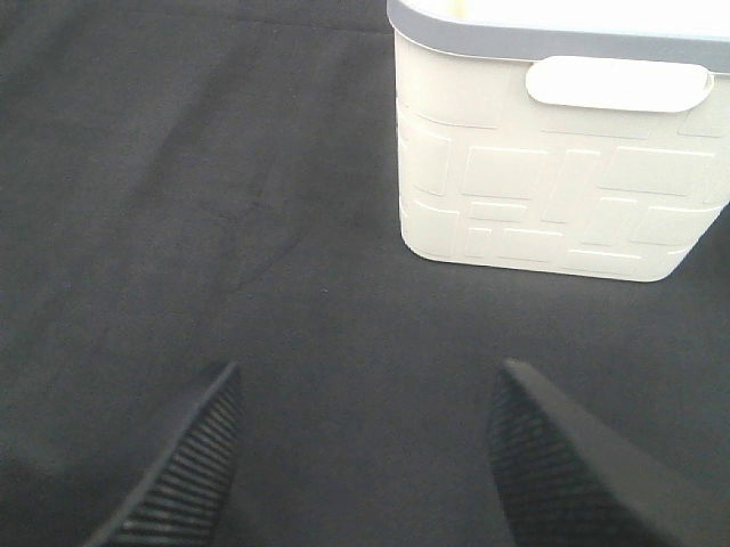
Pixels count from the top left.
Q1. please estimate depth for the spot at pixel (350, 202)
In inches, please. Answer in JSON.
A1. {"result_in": 19.5}

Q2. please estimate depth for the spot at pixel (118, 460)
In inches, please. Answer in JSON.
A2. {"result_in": 3.3}

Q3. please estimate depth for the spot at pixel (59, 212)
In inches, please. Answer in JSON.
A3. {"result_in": 19.2}

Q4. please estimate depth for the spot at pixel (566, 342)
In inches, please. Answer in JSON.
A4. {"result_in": 16.0}

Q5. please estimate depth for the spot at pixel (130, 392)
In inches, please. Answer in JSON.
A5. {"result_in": 15.1}

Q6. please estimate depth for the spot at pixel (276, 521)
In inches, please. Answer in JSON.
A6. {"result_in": 13.1}

